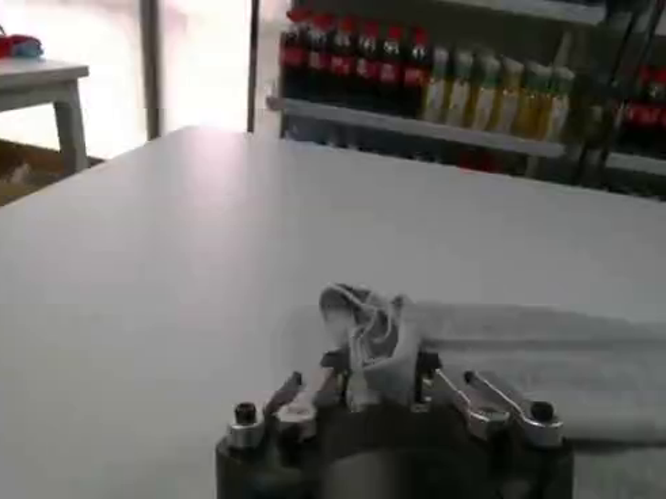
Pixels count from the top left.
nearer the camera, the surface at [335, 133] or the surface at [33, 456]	surface at [33, 456]
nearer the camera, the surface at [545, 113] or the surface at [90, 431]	surface at [90, 431]
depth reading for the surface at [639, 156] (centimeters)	120
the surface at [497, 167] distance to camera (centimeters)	134
